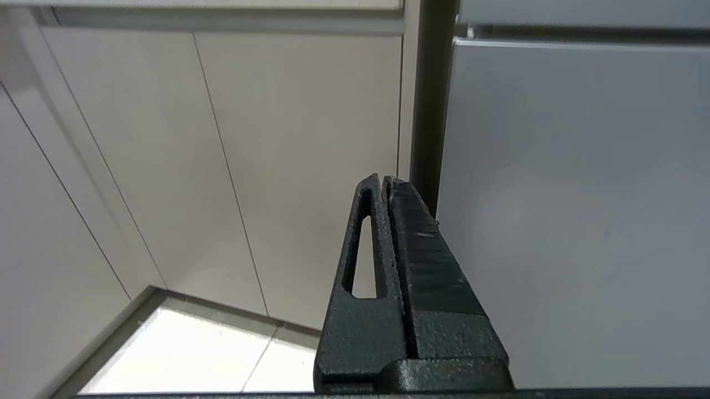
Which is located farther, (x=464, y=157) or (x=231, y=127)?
(x=231, y=127)

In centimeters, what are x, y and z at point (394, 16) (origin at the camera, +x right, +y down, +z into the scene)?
(4.7, -23.0, 44.4)

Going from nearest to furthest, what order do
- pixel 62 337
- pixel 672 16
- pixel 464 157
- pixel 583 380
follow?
pixel 672 16
pixel 464 157
pixel 583 380
pixel 62 337

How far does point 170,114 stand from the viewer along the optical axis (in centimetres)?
62.7

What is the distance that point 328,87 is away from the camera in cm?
52.3

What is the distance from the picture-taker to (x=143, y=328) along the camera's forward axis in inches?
39.79

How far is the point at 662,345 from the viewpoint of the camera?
0.493 meters

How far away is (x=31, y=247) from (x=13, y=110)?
26.7cm

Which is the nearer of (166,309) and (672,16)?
(672,16)

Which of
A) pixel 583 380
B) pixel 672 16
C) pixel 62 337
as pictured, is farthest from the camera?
pixel 62 337

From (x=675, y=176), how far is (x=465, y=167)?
0.700ft

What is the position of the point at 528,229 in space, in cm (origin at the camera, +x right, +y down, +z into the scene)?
(22.4, 3.7, 46.5)

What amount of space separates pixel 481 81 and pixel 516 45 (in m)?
0.047

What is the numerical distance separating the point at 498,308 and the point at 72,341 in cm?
93.7

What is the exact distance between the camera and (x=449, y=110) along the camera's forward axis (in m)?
0.411

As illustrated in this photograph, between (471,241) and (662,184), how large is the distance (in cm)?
22.3

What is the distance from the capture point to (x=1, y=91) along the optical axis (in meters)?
0.611

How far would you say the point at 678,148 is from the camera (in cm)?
35.4

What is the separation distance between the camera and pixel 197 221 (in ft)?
2.569

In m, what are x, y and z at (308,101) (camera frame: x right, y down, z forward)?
(-0.075, -0.153, 0.545)

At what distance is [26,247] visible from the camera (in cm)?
69.6

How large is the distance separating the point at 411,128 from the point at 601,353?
448 millimetres
